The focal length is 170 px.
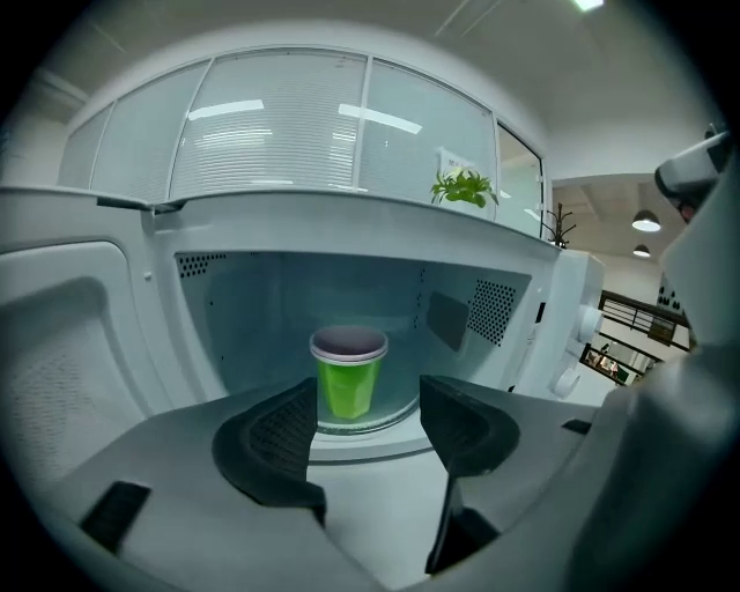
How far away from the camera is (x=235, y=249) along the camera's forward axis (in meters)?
0.088

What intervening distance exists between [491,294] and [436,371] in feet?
0.543

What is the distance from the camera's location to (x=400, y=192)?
957 mm

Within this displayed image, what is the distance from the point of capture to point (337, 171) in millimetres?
840

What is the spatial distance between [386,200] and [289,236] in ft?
0.191

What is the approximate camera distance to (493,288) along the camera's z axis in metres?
0.176

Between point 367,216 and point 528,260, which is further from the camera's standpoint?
point 528,260

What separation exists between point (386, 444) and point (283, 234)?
8.82 inches

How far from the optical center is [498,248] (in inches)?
4.49

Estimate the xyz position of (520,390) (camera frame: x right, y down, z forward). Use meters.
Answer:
(0.184, 0.118, 0.156)

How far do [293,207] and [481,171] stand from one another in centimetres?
161.3

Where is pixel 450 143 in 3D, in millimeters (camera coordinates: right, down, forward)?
(574, -1057, 944)

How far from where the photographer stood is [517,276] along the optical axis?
0.470 ft

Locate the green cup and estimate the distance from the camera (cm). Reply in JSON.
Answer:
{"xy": [348, 375], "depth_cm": 14.8}

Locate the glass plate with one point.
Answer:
(392, 417)

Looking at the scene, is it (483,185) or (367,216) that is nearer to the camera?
(367,216)

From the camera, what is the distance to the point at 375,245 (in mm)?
100

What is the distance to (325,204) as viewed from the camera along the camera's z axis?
89 millimetres

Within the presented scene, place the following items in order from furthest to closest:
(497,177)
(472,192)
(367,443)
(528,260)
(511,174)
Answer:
(511,174) > (497,177) > (472,192) > (367,443) > (528,260)
